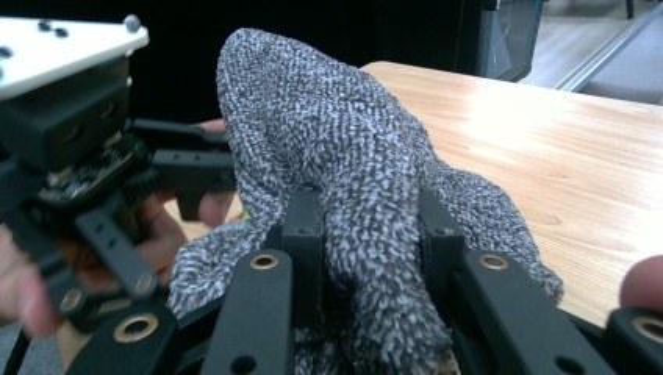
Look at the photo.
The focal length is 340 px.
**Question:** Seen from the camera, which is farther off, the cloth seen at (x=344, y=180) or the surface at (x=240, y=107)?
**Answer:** surface at (x=240, y=107)

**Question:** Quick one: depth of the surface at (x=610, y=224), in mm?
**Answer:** 265

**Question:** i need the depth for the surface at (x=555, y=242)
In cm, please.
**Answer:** 25.9

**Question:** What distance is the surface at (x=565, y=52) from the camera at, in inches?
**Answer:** 75.6

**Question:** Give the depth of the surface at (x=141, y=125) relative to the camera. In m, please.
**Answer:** 0.192

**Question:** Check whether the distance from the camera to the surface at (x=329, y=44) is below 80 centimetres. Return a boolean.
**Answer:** False

